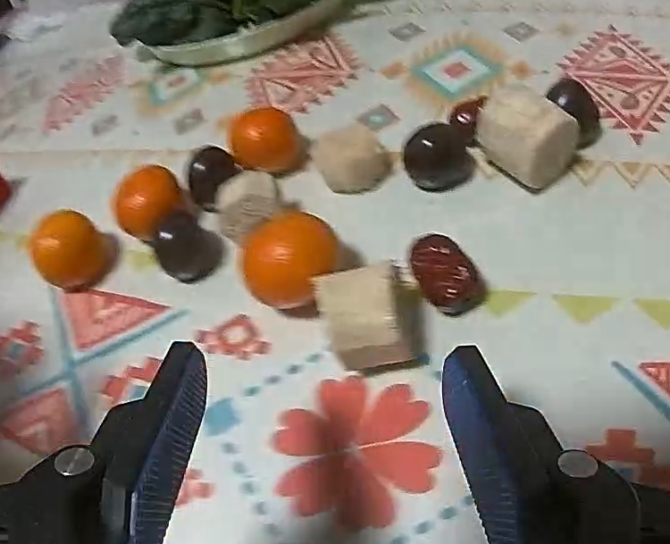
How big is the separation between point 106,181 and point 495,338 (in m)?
0.222

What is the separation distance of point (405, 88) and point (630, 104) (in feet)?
0.386

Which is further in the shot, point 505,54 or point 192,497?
point 505,54

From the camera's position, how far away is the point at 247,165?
24.3cm

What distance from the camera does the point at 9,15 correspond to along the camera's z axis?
607 millimetres

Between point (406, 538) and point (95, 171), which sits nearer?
point (406, 538)

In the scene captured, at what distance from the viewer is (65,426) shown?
191 mm

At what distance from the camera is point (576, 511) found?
0.224ft

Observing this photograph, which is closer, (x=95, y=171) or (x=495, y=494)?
(x=495, y=494)

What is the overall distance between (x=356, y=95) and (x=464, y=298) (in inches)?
5.84

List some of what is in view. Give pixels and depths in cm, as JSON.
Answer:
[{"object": "beige cube", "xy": [371, 316], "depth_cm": 15.9}, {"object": "dark red date", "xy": [444, 273], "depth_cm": 18.0}, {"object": "orange", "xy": [290, 260], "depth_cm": 18.0}]

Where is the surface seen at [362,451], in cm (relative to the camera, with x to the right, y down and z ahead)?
(0.9, 5.6, 16.5)

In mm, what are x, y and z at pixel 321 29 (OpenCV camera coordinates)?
(-9, -159, 337)

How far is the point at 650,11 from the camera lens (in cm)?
27.8

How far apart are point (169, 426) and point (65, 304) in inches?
6.75

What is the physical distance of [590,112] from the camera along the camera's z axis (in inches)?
8.25

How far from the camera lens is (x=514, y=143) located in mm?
195

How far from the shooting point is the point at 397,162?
0.792 ft
